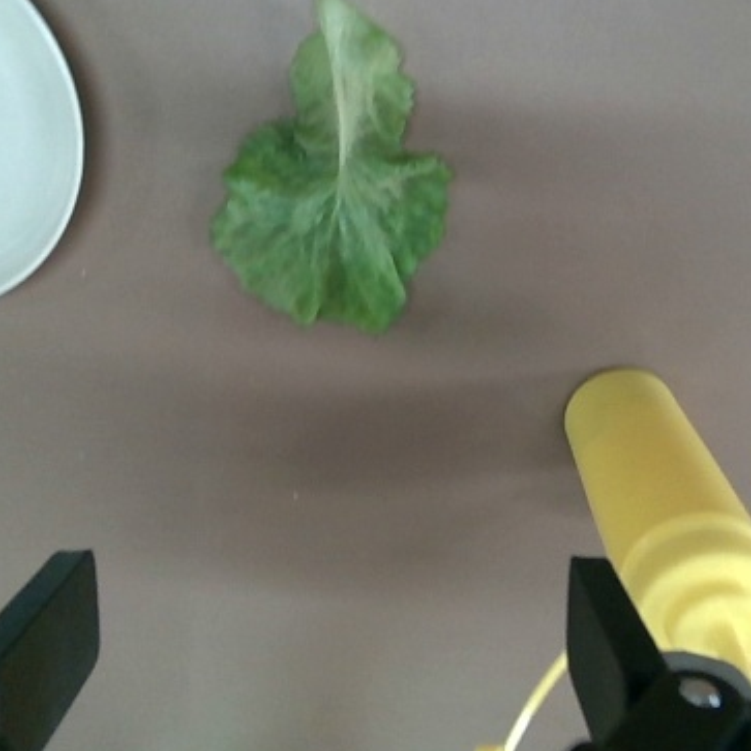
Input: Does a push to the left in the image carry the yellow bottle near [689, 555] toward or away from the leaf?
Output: Toward
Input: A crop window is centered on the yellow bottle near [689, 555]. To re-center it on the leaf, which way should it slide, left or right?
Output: Left
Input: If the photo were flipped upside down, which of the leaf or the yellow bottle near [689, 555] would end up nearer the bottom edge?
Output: The leaf
